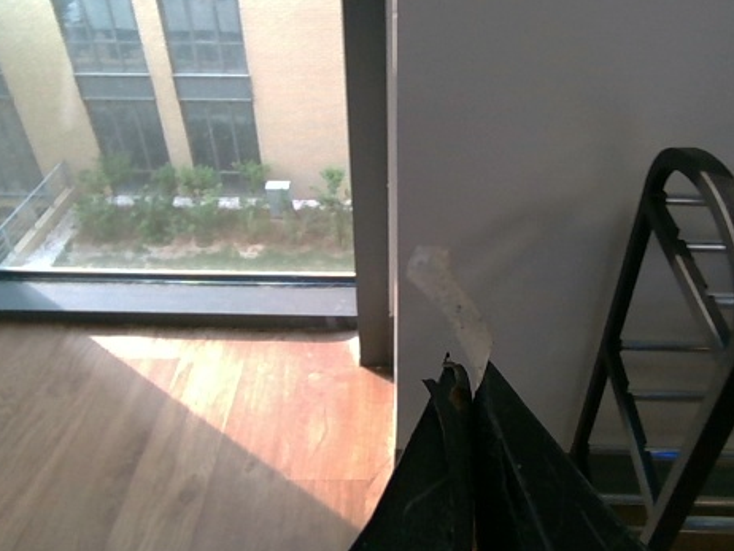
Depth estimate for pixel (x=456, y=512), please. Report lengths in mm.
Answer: 67 mm
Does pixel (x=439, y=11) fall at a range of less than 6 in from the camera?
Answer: no
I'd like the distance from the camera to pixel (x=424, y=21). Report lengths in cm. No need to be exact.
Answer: 40 cm
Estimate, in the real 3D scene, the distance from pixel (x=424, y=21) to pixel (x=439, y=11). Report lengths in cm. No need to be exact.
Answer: 1 cm
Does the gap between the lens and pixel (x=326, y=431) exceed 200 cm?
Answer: no
